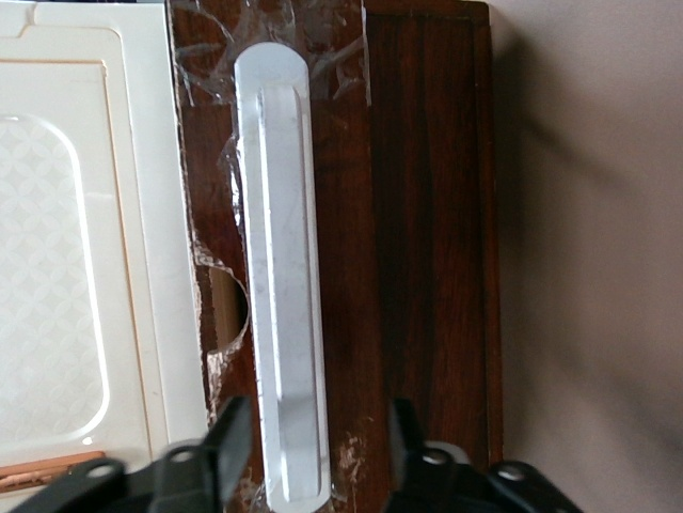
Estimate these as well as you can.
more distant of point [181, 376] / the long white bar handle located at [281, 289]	point [181, 376]
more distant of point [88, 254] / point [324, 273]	point [88, 254]
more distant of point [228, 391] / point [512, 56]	point [512, 56]
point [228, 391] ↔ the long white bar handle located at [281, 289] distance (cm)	6.5
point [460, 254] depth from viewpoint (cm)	28.5
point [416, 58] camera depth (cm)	26.5
